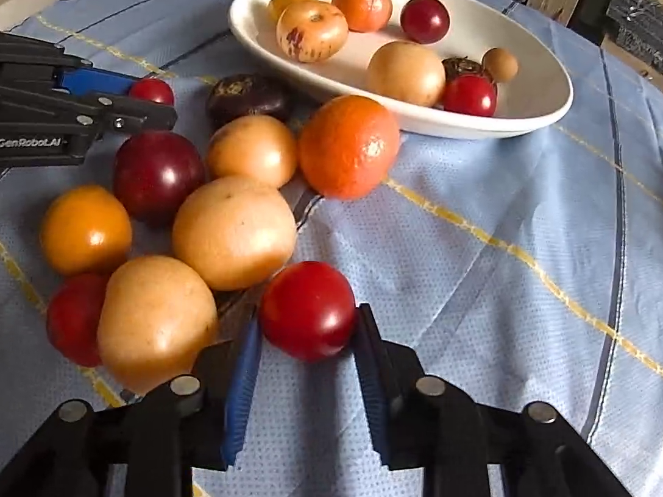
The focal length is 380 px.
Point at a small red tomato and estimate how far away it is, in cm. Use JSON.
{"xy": [309, 301], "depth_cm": 10.5}
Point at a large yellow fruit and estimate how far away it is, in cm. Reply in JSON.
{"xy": [157, 321], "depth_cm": 9.6}
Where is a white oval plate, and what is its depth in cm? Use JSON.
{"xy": [536, 98], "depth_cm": 21.8}
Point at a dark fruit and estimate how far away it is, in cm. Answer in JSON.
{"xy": [157, 167], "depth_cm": 13.8}
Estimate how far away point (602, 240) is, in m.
0.170
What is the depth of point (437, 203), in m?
0.174
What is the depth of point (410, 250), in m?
0.158
